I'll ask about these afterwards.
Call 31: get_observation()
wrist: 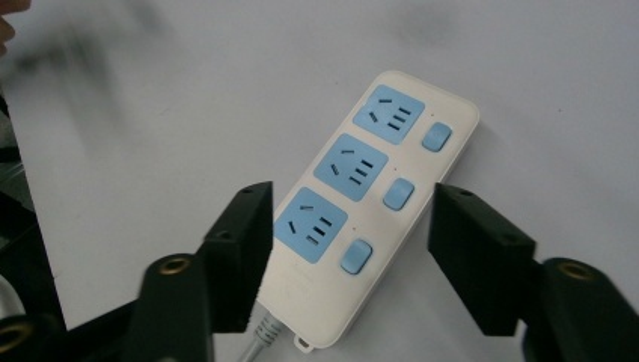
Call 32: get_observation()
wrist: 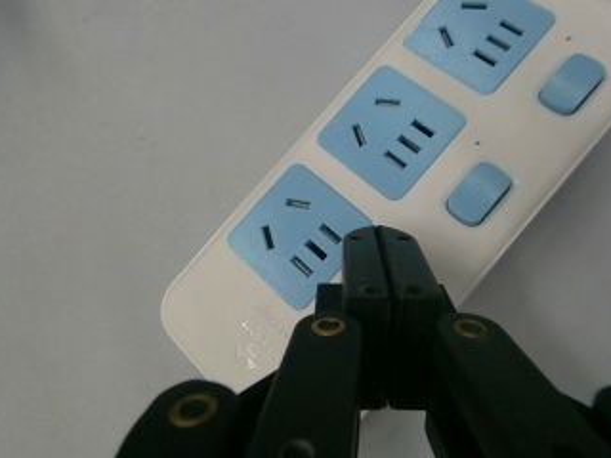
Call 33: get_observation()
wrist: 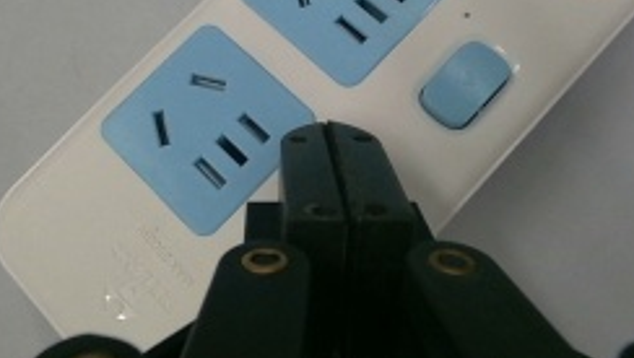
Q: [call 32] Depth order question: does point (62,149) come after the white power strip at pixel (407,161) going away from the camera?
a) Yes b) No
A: a
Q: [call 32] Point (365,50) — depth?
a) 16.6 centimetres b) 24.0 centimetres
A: a
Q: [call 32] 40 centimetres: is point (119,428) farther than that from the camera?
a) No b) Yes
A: a
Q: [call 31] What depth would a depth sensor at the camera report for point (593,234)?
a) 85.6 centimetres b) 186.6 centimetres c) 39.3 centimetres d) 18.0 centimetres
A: d
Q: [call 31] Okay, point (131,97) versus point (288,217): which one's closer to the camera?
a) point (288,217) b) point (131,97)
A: a
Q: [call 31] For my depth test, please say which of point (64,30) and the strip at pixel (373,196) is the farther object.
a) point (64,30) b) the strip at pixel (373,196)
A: a
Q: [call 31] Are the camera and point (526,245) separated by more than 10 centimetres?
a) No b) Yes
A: a
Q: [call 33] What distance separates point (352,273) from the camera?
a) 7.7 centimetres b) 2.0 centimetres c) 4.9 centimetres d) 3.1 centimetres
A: a
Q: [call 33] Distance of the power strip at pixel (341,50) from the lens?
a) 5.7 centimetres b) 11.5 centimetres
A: b
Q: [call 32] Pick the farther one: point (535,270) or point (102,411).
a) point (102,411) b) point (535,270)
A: a
